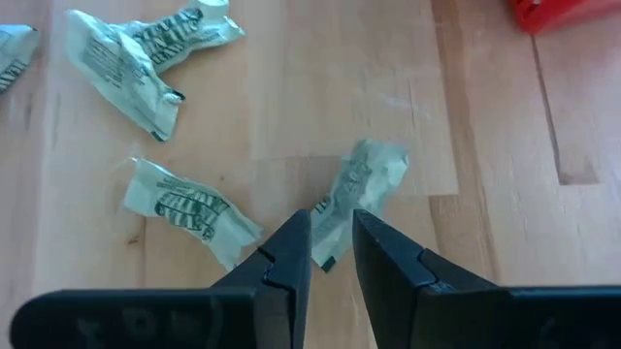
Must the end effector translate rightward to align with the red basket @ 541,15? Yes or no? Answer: Yes.
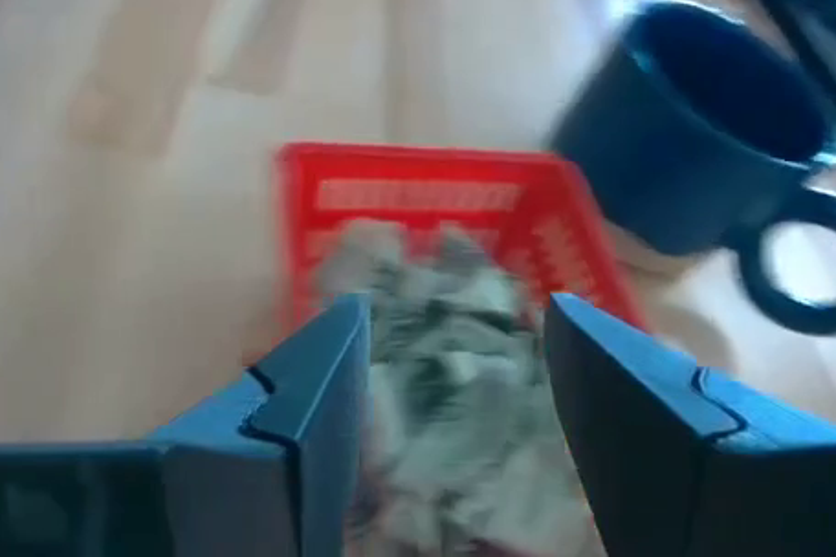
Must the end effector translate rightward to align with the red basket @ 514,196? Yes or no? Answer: Yes.
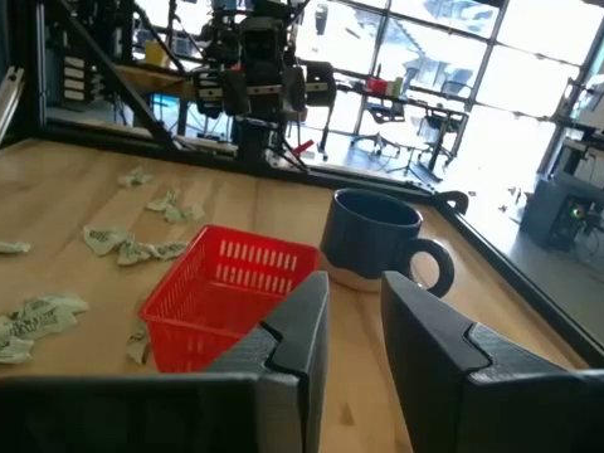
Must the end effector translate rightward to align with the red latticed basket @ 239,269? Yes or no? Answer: No.
